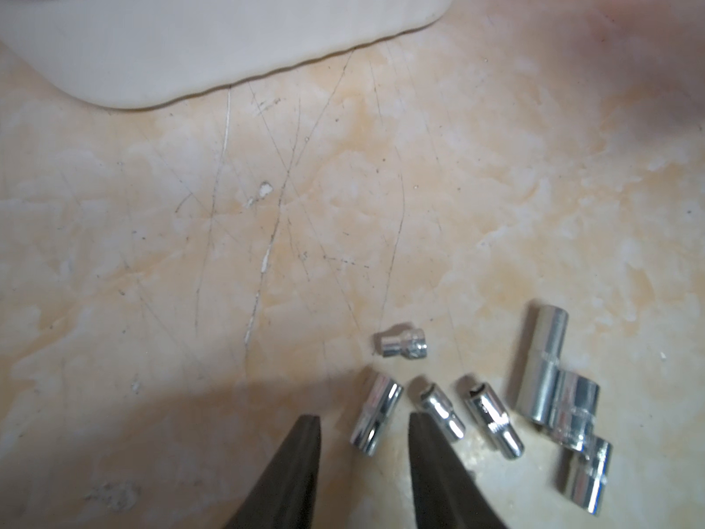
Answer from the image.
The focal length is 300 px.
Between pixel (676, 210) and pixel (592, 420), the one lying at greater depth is pixel (676, 210).
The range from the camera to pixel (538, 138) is 16.6 cm.
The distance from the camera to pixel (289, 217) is 13.8 cm.
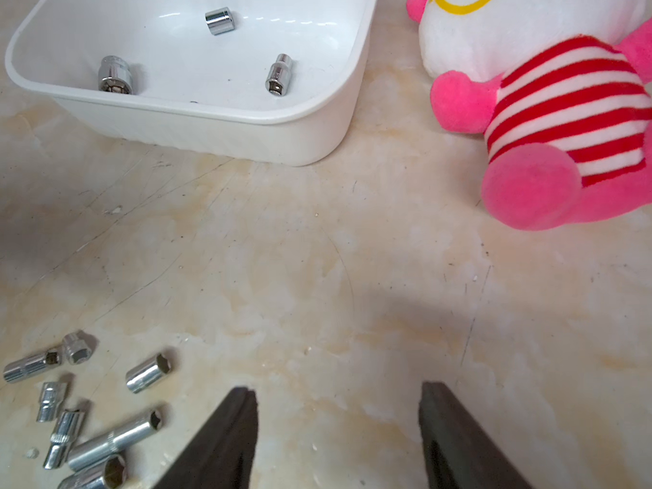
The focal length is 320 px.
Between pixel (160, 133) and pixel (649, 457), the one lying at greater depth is pixel (160, 133).
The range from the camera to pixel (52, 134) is 28.0 cm.
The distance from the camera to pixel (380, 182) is 22.4 cm.
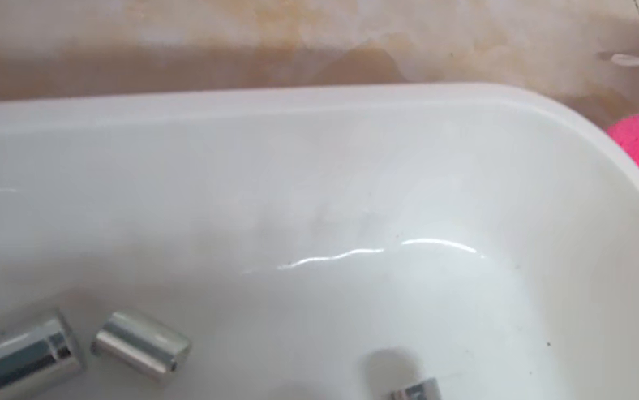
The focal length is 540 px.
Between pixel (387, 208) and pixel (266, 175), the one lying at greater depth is pixel (387, 208).
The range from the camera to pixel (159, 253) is 15.8 cm.
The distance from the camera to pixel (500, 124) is 13.8 cm.
